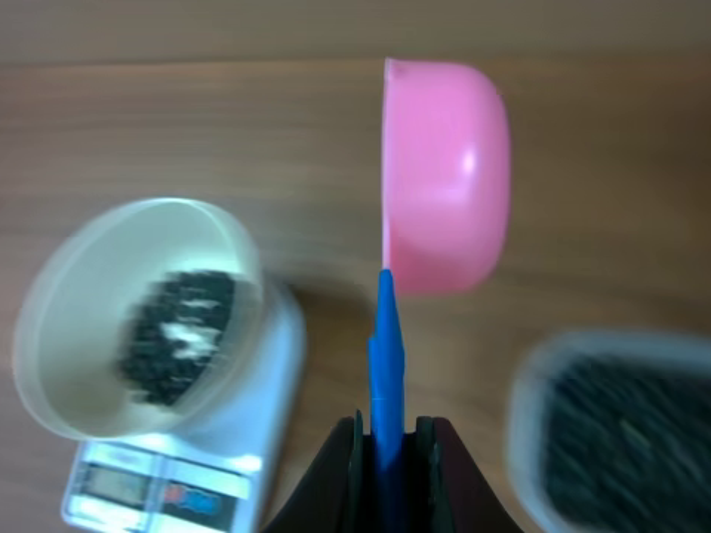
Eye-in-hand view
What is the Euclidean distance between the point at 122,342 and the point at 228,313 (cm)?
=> 9.2
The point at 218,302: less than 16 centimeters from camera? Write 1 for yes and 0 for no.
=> 0
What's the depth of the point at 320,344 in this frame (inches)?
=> 15.4
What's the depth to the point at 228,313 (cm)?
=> 37.1
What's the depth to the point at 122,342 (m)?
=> 0.390
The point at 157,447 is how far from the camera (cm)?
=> 37.1
